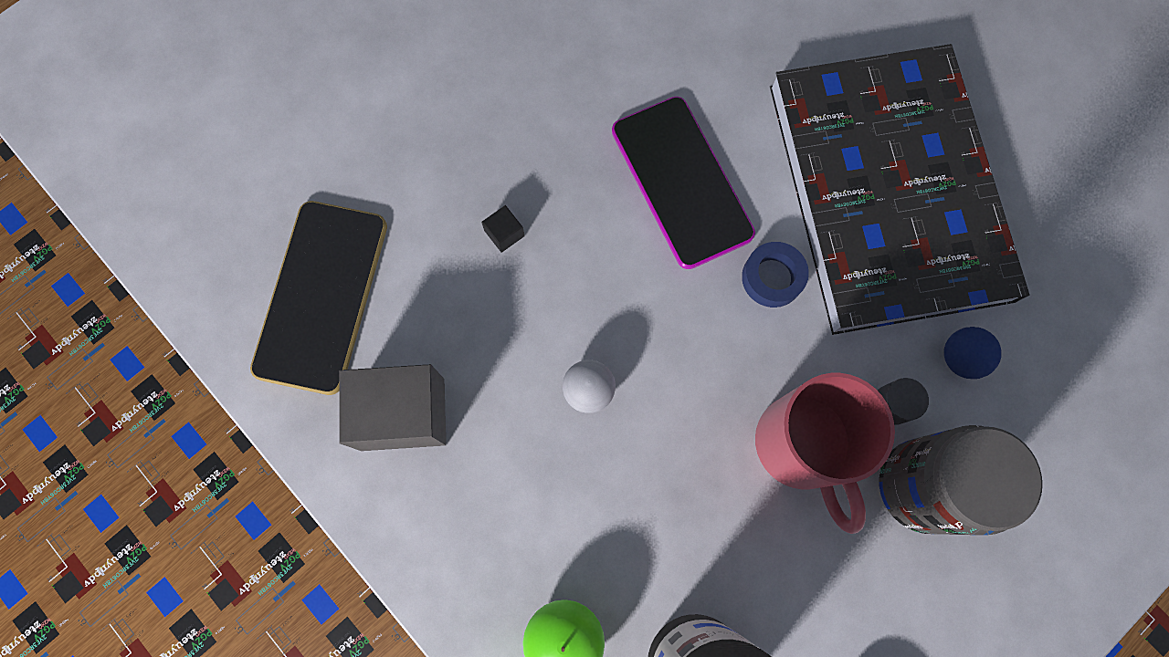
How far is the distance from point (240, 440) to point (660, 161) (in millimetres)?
944

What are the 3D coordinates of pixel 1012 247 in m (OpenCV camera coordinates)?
(0.358, -0.068, 0.703)

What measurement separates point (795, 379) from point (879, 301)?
9.3 cm

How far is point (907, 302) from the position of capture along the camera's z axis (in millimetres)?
691

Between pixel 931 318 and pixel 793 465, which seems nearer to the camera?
pixel 793 465

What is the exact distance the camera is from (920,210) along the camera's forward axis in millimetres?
710

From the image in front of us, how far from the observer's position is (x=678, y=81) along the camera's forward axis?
2.507ft

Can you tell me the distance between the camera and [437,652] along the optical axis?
65.1 centimetres

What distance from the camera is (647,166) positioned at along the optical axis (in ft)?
2.415

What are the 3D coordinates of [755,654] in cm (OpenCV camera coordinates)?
(9.6, 18.3, 47.2)

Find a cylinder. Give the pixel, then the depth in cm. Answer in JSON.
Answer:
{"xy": [905, 400], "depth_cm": 66.5}

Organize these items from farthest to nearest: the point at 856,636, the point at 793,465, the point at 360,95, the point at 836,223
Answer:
the point at 360,95 → the point at 836,223 → the point at 856,636 → the point at 793,465

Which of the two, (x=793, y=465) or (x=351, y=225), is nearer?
(x=793, y=465)

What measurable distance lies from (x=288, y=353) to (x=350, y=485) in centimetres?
12.1

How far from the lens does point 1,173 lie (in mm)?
1467

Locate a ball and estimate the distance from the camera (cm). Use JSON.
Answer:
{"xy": [588, 386], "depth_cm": 65.6}

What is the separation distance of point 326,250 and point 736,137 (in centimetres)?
37.3

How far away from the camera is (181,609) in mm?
1304

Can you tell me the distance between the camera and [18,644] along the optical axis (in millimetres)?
1290
